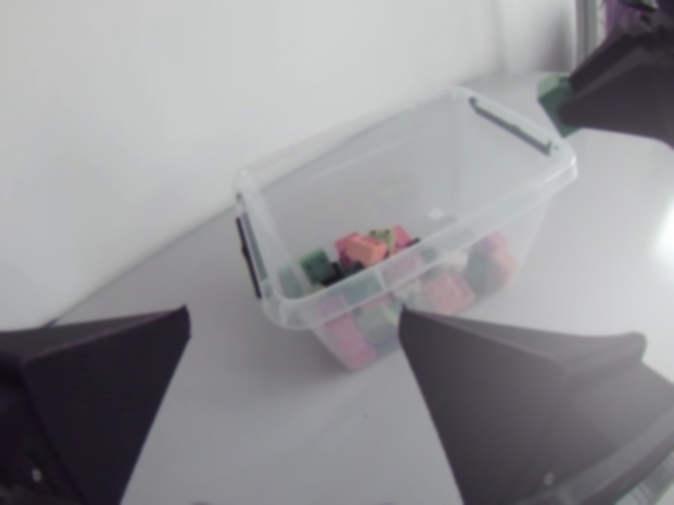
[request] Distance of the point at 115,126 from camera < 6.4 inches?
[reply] nope
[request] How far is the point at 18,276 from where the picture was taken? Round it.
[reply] 16 inches
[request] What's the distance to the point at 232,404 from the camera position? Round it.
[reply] 13 inches
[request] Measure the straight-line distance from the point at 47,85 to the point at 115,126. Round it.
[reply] 5 inches
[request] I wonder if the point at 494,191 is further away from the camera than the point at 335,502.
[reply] yep
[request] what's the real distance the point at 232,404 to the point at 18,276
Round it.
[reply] 19 inches
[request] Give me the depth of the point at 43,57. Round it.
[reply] 11 inches
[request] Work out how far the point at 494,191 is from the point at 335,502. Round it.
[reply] 14 inches
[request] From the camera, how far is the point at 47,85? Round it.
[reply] 12 inches
